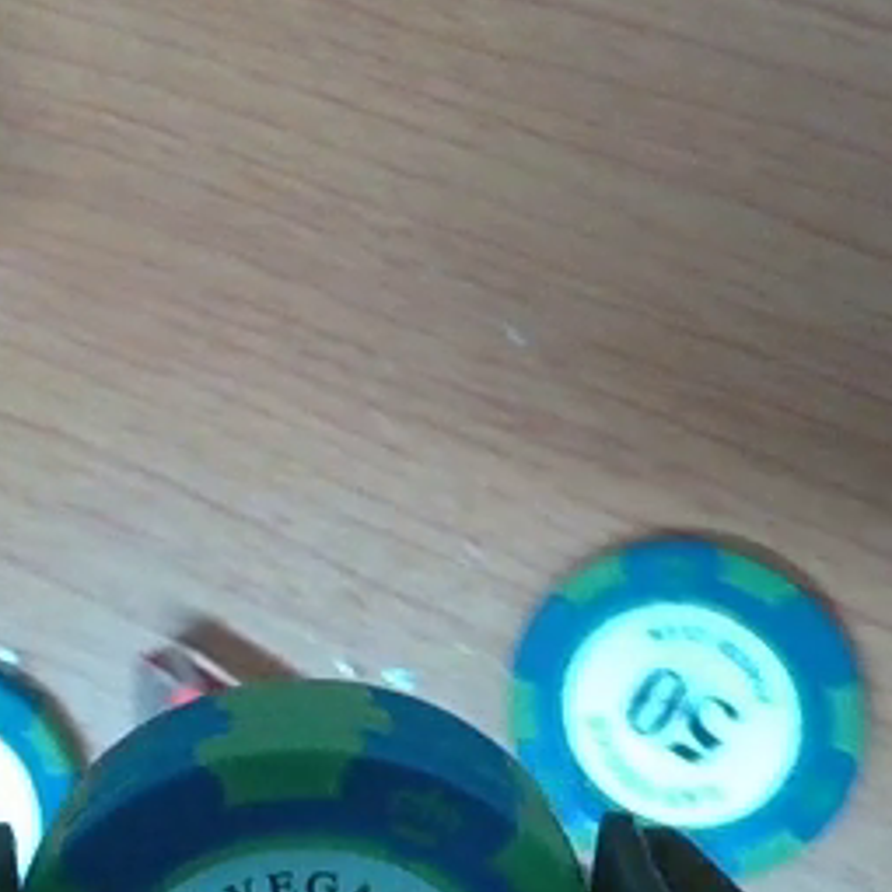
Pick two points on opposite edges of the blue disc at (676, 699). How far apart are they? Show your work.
True span ≈ 3.9 cm
Edges: (516, 677), (862, 725)
Span in pixels = √((862 - 516)² + (725 - 677)²) = 349 px
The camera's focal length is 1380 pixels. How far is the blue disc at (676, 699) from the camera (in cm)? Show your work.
Distance from the camera = focal length · true span / span in pixels = 1380 · 3.9 / 349 = 15.4 cm
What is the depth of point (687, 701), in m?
0.16
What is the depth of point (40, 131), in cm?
18.4
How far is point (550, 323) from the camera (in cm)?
16.3
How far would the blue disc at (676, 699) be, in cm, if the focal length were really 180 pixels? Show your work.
Distance from the camera = focal length · true span / span in pixels = 180 · 3.9 / 349 = 2.0 cm
